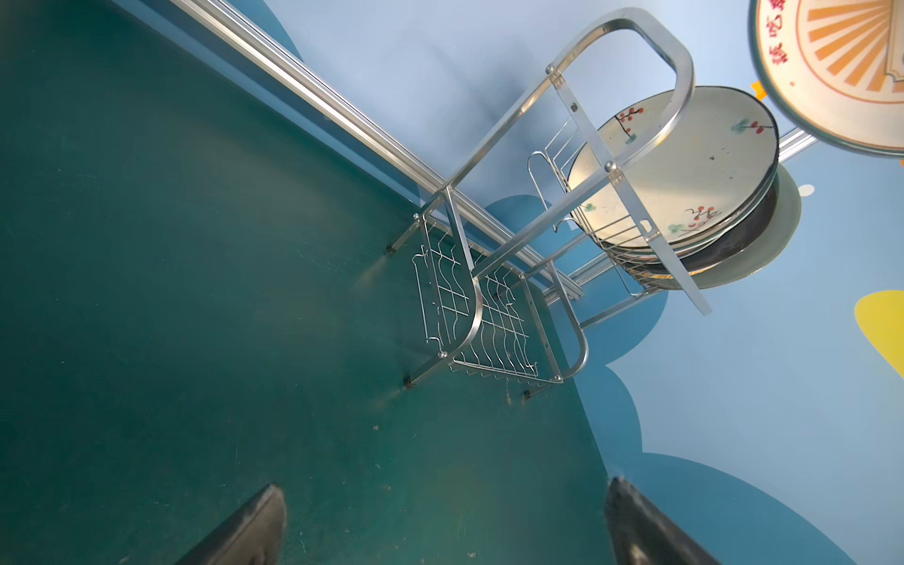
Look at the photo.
To bring the tool in line with the plate at <707, 171>, nudge it right.
In image space, the end effector points at the plate at <707, 171> after moving up.
The forward distance from the fingertips along the gripper's axis to the plate at <707, 171> is 0.30 m.
